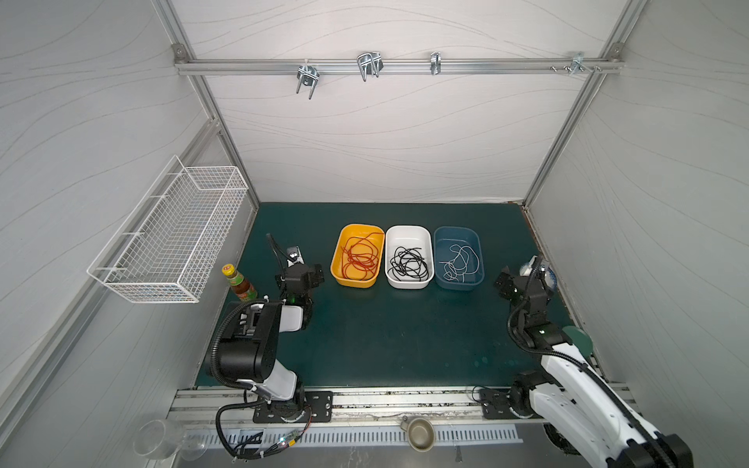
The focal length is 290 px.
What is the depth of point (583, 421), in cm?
53.8
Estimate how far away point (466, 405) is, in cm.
76.6
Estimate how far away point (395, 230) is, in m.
1.061
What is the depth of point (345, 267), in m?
1.019
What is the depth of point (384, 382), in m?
0.790
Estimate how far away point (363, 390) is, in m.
0.780
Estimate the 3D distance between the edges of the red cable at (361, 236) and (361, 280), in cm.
17.8
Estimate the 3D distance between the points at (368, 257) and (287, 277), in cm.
38.3
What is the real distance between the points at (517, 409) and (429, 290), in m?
0.395
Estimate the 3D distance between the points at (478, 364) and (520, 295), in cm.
31.8
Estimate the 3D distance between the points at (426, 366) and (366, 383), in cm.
17.7
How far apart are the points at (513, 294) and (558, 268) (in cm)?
58.3
